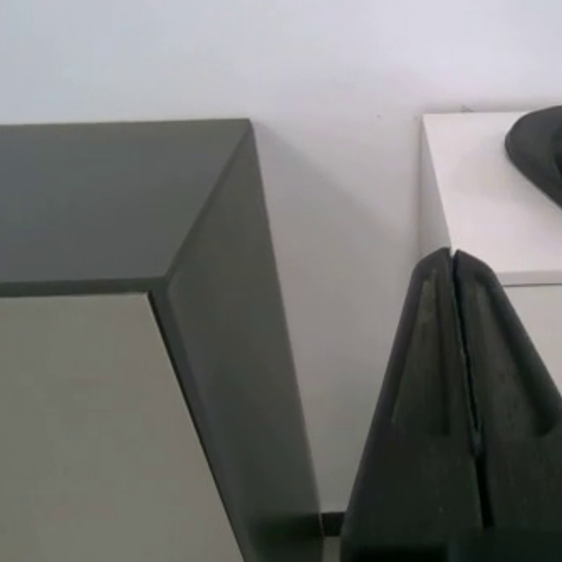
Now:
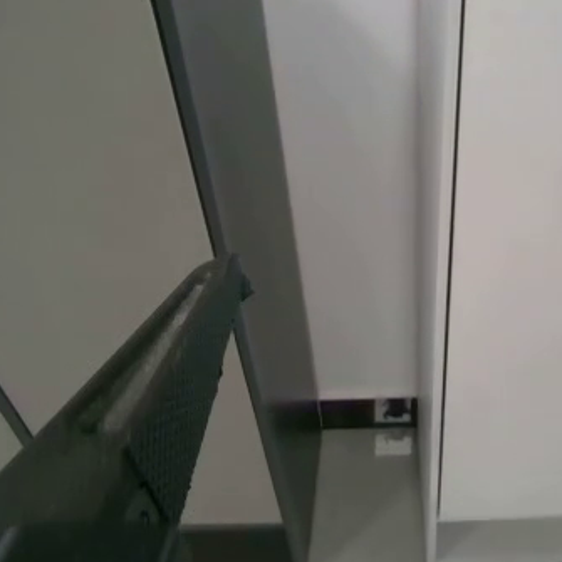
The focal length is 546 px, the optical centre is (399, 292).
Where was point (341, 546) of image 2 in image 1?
out of view
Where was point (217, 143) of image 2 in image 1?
[220, 407]
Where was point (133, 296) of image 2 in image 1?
[137, 528]
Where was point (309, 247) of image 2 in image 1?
[310, 386]
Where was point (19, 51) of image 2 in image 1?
[20, 365]
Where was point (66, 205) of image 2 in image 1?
[69, 469]
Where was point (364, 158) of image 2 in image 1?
[366, 311]
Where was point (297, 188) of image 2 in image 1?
[298, 337]
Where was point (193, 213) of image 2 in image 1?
[197, 474]
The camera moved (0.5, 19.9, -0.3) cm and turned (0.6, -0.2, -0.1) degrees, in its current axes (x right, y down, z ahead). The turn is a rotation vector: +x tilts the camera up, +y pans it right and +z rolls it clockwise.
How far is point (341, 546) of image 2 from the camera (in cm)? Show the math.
Match in image 1: out of view, so can't triangulate
Depth by eye ~ 79.2 cm
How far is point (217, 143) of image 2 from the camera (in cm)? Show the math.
Match in image 1: (220, 407)
Lens distortion: small
Without the rotation = (220, 407) rotated by (-0.6, 0.2, 0.1) degrees = (222, 413)
Parallax in y = 413 - 143 = 270 px
Pixels from centre = 413 - 292 = 121 px
Depth = (focal length * move down - pixels from centre * move ahead) / parallax = (546 * 19.9 - 121 * (-0.3)) / 270 = (10865.4 - (-36.3)) / 270 = 10901.7 / 270 = 40.4 cm
